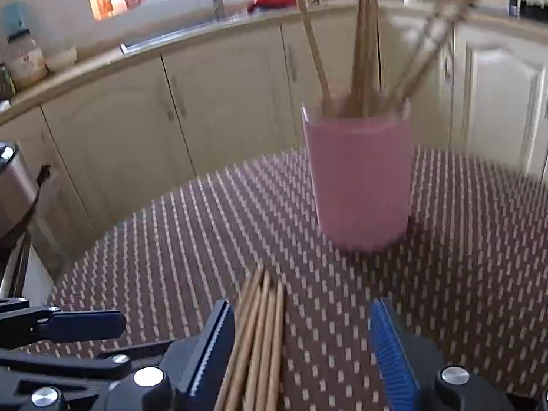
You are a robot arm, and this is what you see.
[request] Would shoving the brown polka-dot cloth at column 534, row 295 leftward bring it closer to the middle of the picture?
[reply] yes
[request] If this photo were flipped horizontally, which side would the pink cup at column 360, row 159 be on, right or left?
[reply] left
